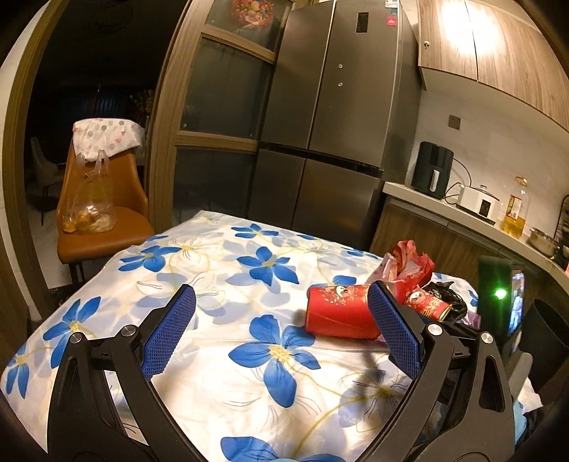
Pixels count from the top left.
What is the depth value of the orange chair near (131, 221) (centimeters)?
Around 76.6 centimeters.

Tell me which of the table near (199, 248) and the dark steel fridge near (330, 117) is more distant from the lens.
The dark steel fridge.

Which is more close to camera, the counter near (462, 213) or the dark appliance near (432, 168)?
The counter.

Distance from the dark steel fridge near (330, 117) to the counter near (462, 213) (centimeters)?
Around 70.7 centimeters.

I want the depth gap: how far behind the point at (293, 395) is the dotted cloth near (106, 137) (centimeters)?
Around 59.2 centimeters.

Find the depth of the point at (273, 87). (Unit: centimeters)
Around 104.9 centimeters.

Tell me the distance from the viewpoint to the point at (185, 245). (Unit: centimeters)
Around 33.9 centimeters.

